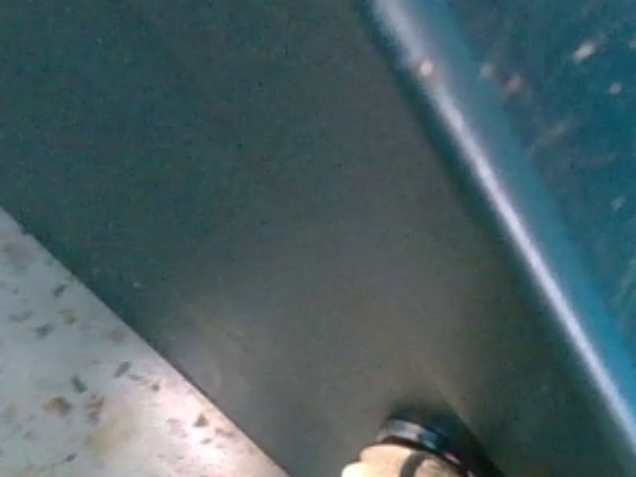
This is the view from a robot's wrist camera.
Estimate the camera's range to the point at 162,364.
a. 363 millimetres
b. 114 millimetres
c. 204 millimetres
b. 114 millimetres

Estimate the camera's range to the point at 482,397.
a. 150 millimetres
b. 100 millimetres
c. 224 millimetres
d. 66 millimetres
d. 66 millimetres

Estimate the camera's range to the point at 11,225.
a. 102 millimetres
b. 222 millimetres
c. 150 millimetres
a. 102 millimetres

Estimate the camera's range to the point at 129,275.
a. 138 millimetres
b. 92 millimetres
b. 92 millimetres

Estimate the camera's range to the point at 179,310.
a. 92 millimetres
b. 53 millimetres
a. 92 millimetres

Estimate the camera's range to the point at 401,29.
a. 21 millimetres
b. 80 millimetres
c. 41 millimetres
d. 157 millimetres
c. 41 millimetres

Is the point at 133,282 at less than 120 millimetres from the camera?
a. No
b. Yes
b. Yes

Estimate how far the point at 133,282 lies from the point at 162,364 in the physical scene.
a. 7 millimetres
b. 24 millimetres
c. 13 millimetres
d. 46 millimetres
b. 24 millimetres

